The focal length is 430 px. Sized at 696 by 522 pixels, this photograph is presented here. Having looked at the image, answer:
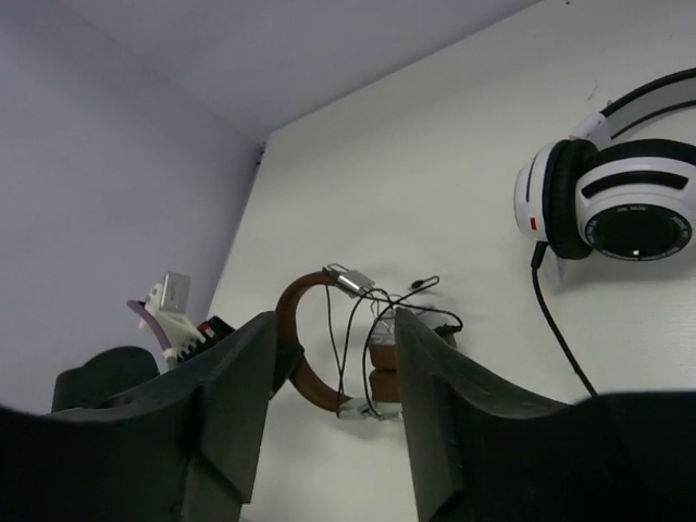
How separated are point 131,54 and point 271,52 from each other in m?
0.29

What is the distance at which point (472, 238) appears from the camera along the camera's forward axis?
476 millimetres

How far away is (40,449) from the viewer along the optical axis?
4.2 centimetres

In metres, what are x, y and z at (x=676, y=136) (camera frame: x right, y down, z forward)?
(0.288, -0.113, 0.375)

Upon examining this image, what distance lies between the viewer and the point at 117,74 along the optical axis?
31.10 inches

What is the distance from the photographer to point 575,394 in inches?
13.60

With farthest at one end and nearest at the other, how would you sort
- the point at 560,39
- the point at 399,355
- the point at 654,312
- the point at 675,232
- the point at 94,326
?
the point at 94,326
the point at 560,39
the point at 654,312
the point at 675,232
the point at 399,355

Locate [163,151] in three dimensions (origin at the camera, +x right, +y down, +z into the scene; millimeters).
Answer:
(-366, -221, 839)

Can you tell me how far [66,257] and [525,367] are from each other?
709 millimetres

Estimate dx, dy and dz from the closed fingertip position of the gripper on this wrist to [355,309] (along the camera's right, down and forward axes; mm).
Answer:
(11, 38, 396)

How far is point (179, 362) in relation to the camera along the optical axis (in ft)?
1.27

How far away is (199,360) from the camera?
0.10 meters

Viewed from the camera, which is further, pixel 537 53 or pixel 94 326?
pixel 94 326

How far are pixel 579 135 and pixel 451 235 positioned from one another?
16.9 centimetres

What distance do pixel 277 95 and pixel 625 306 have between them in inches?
28.43

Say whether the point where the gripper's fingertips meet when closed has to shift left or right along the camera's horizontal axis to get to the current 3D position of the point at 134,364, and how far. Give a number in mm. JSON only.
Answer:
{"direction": "left", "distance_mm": 154}

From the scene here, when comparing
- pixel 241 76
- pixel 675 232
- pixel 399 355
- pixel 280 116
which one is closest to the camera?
pixel 399 355

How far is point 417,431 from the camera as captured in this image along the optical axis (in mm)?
105

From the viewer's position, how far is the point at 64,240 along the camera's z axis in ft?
2.30

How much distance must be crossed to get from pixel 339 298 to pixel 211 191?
0.47 metres

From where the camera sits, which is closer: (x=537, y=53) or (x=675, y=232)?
(x=675, y=232)

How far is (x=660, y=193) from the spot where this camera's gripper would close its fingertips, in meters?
0.26

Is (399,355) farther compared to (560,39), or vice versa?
(560,39)

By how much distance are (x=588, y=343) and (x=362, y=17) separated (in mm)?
562

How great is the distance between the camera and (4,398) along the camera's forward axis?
24.66 inches

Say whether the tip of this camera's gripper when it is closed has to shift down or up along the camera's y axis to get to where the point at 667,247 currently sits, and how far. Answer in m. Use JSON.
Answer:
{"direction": "up", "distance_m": 0.031}

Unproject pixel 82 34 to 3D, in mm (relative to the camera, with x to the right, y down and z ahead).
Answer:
(-475, -407, 752)
